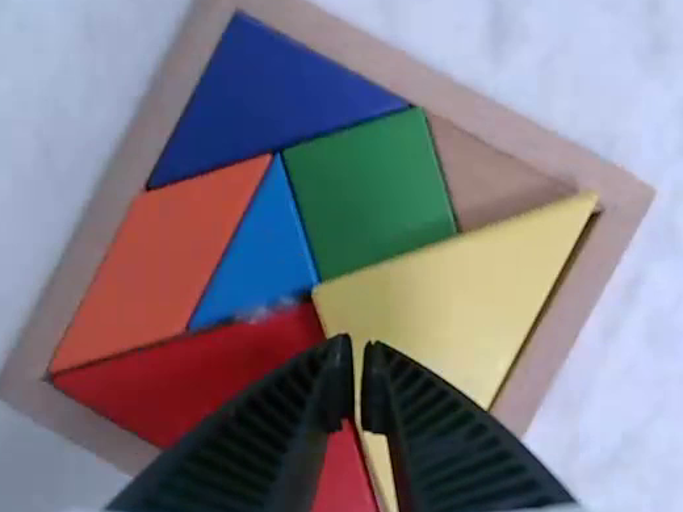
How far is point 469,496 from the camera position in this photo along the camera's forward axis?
83 mm

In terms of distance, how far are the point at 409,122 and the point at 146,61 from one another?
0.070 m

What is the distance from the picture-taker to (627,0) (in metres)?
0.155

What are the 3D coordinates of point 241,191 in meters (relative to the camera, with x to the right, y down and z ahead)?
(-0.024, -0.016, 0.144)

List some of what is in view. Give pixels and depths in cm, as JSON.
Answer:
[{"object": "square wooden tray", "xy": [487, 179], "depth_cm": 14.4}, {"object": "askew yellow wooden triangle", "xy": [474, 305], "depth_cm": 14.4}]

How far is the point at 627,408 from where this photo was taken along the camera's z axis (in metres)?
0.154

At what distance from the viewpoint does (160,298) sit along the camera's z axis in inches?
5.75

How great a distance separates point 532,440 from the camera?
0.156 meters

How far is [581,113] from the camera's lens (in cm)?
15.4

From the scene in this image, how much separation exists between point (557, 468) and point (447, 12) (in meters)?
0.123

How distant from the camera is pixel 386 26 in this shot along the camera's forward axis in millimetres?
156

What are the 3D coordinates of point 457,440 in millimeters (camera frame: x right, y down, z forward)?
(19, 29, 95)

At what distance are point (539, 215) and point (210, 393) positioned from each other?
0.296 feet

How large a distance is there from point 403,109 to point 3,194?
0.347ft

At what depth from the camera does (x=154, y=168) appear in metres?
0.148
